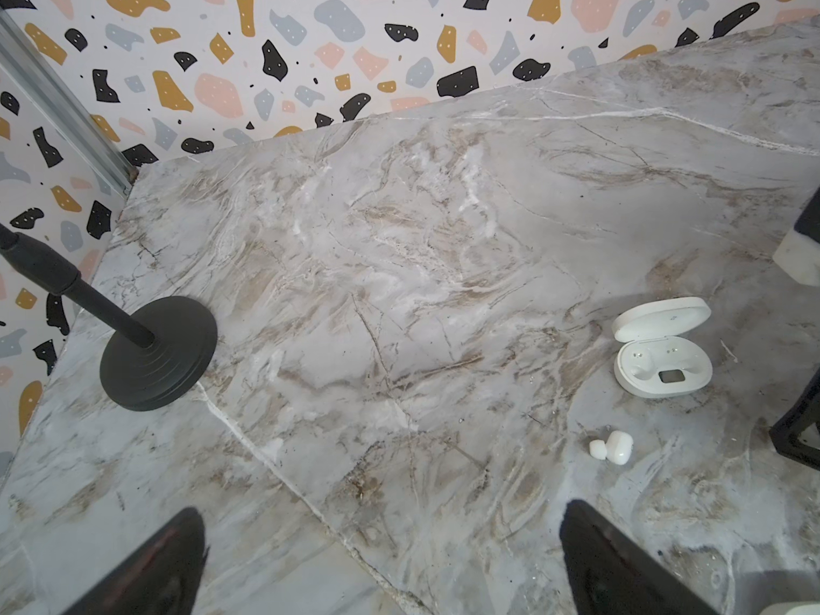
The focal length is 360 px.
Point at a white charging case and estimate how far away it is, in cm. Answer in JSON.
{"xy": [648, 328], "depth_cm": 25.8}
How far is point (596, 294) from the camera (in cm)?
31.6
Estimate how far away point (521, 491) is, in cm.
25.1
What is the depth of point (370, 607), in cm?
23.4
